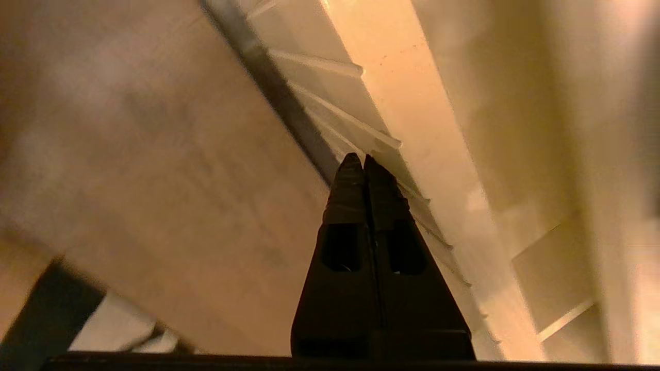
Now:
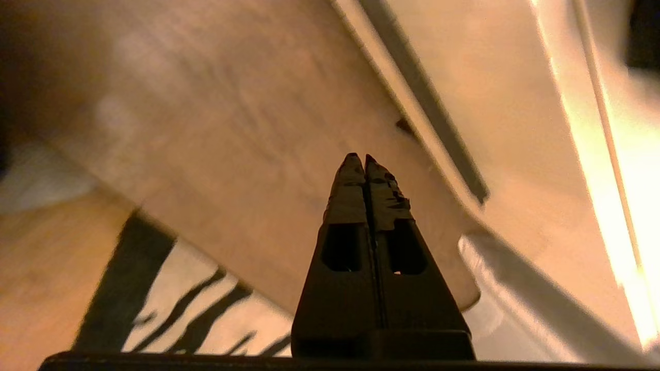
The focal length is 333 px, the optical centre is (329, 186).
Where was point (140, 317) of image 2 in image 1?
out of view
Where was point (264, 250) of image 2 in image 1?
[212, 305]
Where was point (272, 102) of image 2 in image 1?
[232, 147]
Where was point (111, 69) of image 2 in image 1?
[38, 98]
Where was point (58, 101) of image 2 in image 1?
out of view
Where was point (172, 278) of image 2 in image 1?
[97, 339]
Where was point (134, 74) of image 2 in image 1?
[68, 105]
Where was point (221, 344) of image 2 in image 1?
out of view
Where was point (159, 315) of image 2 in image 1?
out of view
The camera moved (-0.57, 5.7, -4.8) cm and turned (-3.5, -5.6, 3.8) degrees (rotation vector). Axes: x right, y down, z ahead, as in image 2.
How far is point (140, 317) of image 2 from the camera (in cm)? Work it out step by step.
Same point in image 1: out of view, so can't triangulate
Depth ≈ 63.0 cm
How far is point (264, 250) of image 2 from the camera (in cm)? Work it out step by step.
Same point in image 1: (212, 305)
Lens distortion: small
Without the rotation = (212, 305) rotated by (3.5, 5.6, -3.8) degrees = (256, 286)
Shift in y = 286 − 250 = 36 px
Pixels from centre = 286 − 186 = 100 px
Depth = (focal length × move down − pixels from centre × move ahead) / shift = (333 × 5.7 − 100 × (-4.8)) / 36 = (1898.1 − (-480)) / 36 = 2378.1 / 36 = 66.1 cm
